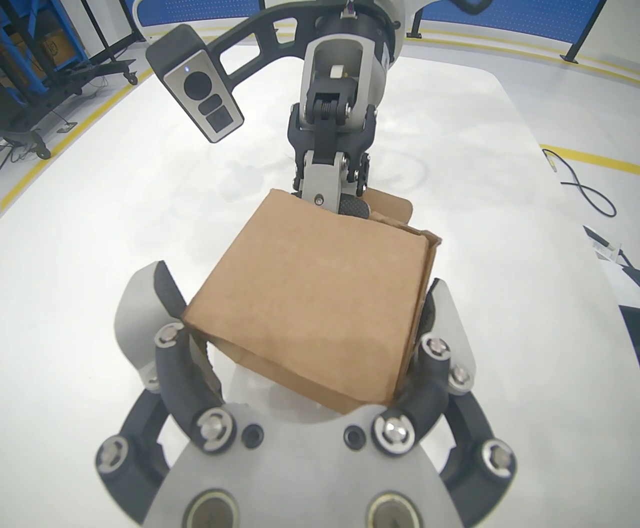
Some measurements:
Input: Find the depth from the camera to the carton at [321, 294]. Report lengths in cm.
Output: roughly 9.3 cm
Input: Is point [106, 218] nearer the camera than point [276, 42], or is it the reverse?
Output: point [276, 42]
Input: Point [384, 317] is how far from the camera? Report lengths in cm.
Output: roughly 9.1 cm
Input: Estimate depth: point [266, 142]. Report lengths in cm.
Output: roughly 27.9 cm
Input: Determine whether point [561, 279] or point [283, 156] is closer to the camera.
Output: point [561, 279]
